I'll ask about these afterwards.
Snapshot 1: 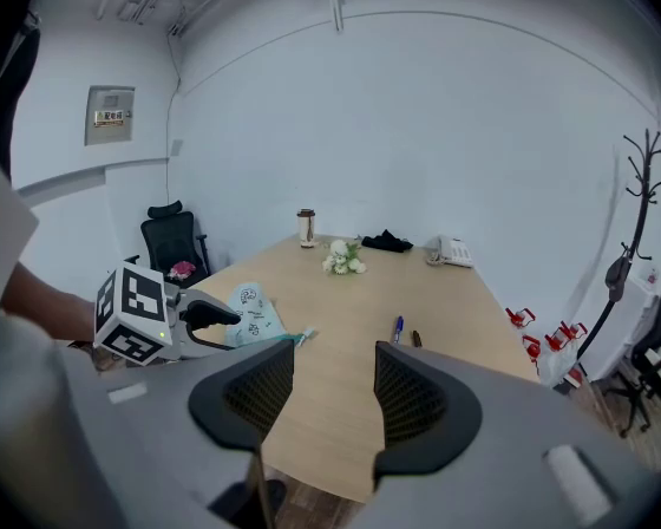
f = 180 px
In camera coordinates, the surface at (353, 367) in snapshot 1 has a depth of 12 in.
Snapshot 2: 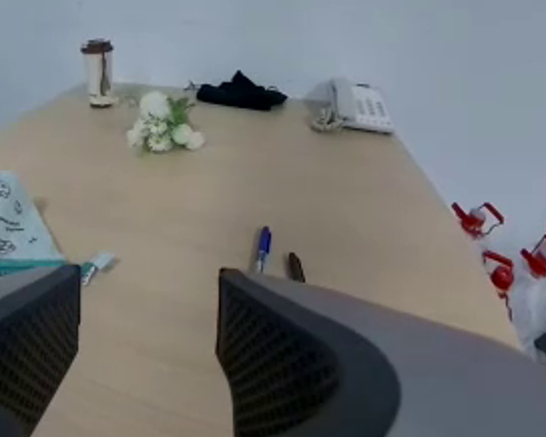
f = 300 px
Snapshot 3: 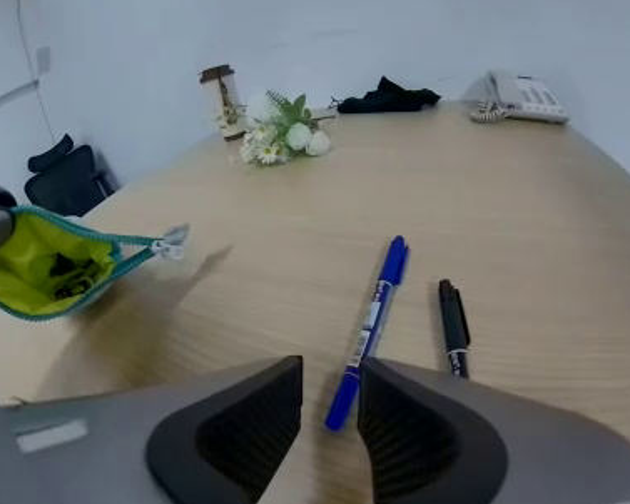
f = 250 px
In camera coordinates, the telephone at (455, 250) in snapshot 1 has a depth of 29 in.
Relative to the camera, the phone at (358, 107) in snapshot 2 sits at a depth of 32 in.
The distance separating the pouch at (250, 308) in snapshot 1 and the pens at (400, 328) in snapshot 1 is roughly 14 in.
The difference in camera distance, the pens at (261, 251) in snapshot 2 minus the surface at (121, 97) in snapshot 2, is -14 in.
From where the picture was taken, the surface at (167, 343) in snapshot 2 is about 12 in away.
